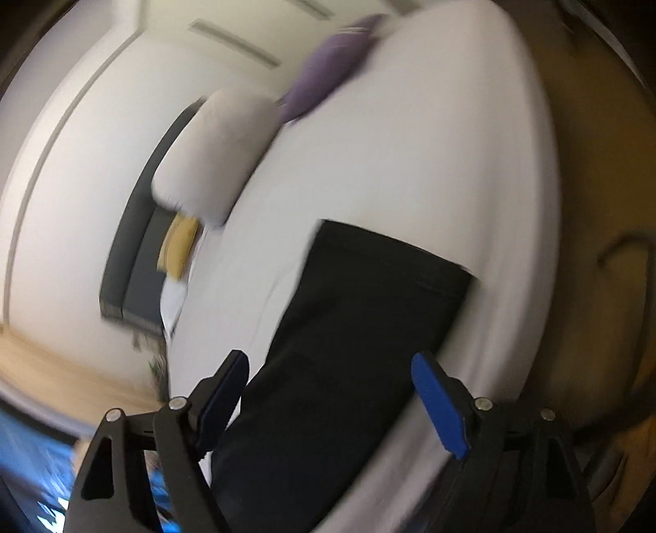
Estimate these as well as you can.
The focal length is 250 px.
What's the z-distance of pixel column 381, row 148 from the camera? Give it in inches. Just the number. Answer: 12.5
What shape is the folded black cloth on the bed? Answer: Roughly rectangular.
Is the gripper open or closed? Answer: The gripper is open.
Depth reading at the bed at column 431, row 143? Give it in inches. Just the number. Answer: 9.7
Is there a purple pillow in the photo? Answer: Yes, there is a purple pillow on the bed.
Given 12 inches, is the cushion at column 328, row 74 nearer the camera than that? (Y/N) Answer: N.
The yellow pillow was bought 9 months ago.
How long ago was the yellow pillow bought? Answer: The yellow pillow was bought 9 months ago.
